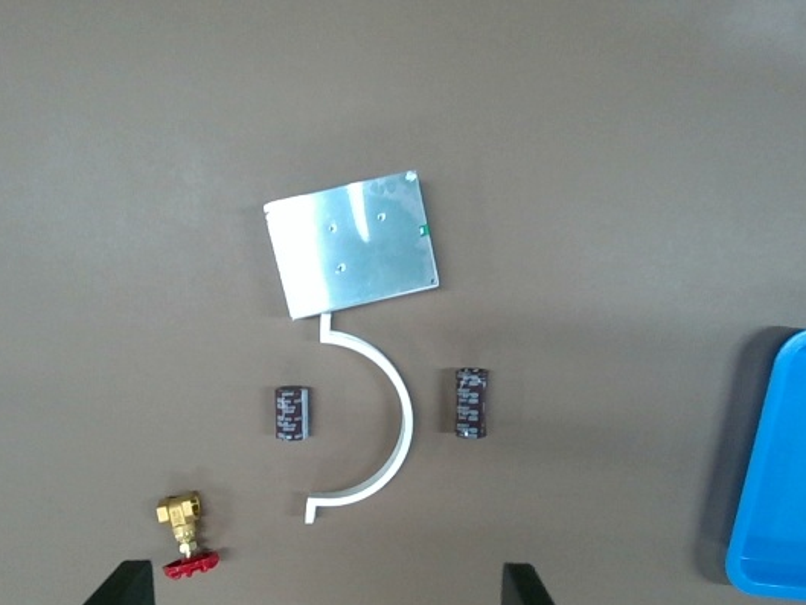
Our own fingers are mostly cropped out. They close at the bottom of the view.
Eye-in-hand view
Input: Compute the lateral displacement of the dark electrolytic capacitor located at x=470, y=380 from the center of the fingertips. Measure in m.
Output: From here, 0.104 meters to the right.
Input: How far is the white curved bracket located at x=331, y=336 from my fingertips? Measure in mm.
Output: Distance is 373 millimeters.
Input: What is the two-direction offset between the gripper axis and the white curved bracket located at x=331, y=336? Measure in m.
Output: You'd move 0.020 meters to the left and 0.062 meters up.
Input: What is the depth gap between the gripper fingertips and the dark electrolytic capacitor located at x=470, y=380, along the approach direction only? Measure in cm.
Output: About 36.9 centimeters, forward only.
